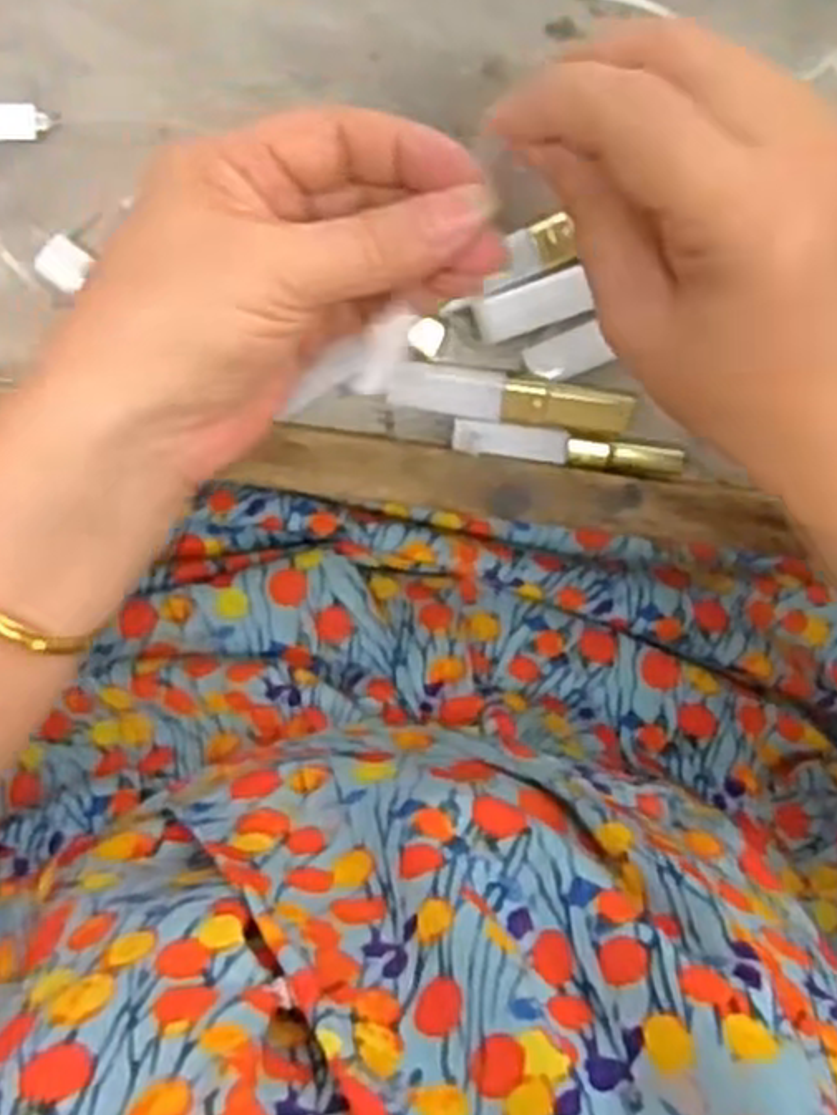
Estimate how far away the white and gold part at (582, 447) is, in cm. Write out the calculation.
Opposite edges: (450, 433), (686, 466)
Real span ≈ 7.4 cm
Span in the image = sqrt((686 - 450)^2 + (466 - 433)^2) = 238 px
Focal length ≈ 1190 px
Depth = focal length * real span / span in the image = 1190 * 7.4 / 238 = 37.0 cm
